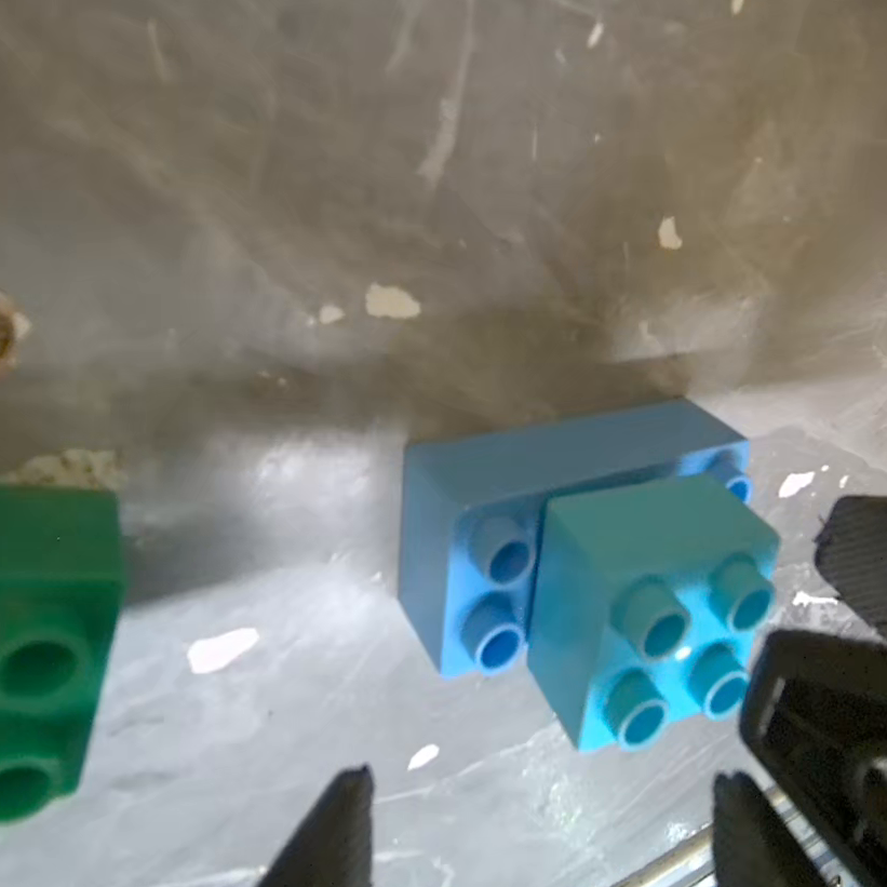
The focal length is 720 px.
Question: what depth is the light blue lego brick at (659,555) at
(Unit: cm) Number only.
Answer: 10.7

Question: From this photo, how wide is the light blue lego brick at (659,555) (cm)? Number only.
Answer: 3.5

